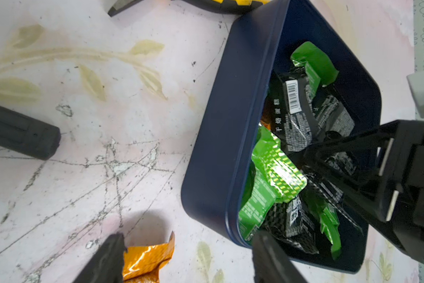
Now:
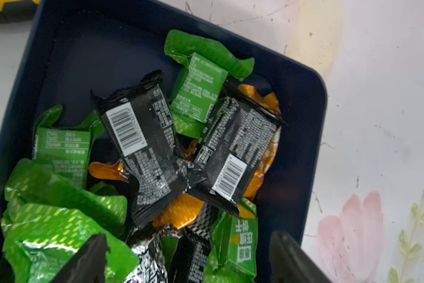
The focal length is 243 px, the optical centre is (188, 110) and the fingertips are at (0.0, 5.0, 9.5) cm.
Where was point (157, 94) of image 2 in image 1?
[308, 80]
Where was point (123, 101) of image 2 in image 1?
[292, 78]
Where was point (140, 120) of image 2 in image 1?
[299, 93]
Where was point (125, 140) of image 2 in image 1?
[292, 103]
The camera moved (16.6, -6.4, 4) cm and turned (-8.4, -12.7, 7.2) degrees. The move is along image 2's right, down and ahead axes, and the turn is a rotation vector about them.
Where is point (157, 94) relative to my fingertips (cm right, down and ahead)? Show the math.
In image 1: (308, 80)
Lens distortion: small
Without the rotation = (308, 80) rotated by (8.4, 12.7, -7.2) degrees = (383, 13)
Shift in x = 383 − 157 = 226 px
Pixels from centre = 383 − 188 = 195 px
Depth = (focal length × move right − pixels from centre × move ahead) / shift = (243 × 16.6 − 195 × 4) / 226 = (4033.8 − 780) / 226 = 3253.8 / 226 = 14.4 cm
Right of the camera = (x − centre x) × depth / focal length = (157 − 188) × 14.4 / 243 = -1.8 cm
Down from the camera = (y − centre y) × depth / focal length = (94 − 110) × 14.4 / 243 = -0.9 cm
From the fingertips = (right, down, depth) − fingertips = (-1.8, -0.9, 14.4) − (0.0, 5.0, 9.5) = (-1.8, -5.9, 4.9) cm
Between the fingers? no
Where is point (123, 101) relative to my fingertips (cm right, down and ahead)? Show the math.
In image 1: (292, 78)
Lens distortion: small
Without the rotation = (292, 78) rotated by (8.4, 12.7, -7.2) degrees = (361, 15)
Shift in x = 361 − 123 = 238 px
Pixels from centre = 361 − 188 = 173 px
Depth = (focal length × move right − pixels from centre × move ahead) / shift = (243 × 16.6 − 173 × 4) / 238 = (4033.8 − 692) / 238 = 3341.8 / 238 = 14.0 cm
Right of the camera = (x − centre x) × depth / focal length = (123 − 188) × 14.0 / 243 = -3.7 cm
Down from the camera = (y − centre y) × depth / focal length = (101 − 110) × 14.0 / 243 = -0.5 cm
From the fingertips = (right, down, depth) − fingertips = (-3.7, -0.5, 14.0) − (0.0, 5.0, 9.5) = (-3.7, -5.5, 4.5) cm
Between the fingers? no
